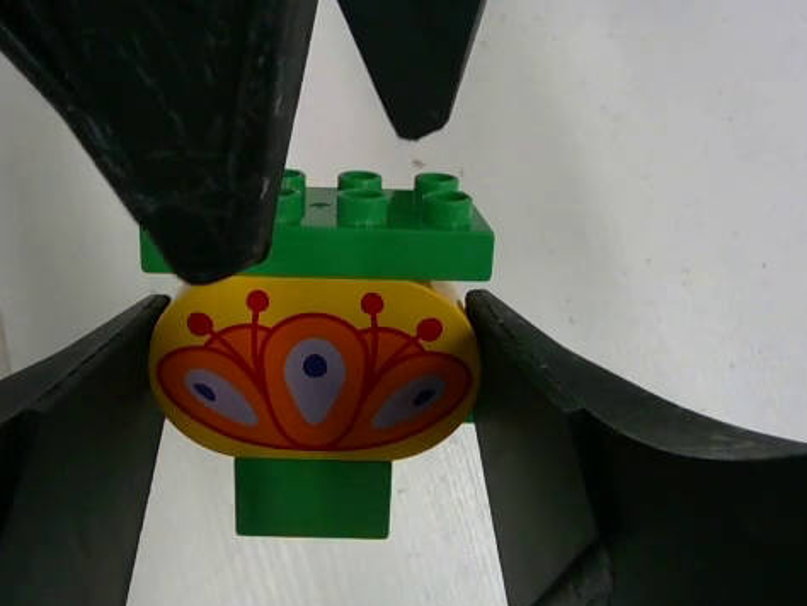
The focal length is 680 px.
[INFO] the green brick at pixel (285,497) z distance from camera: 13.6 cm
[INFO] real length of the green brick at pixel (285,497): 3.1 cm
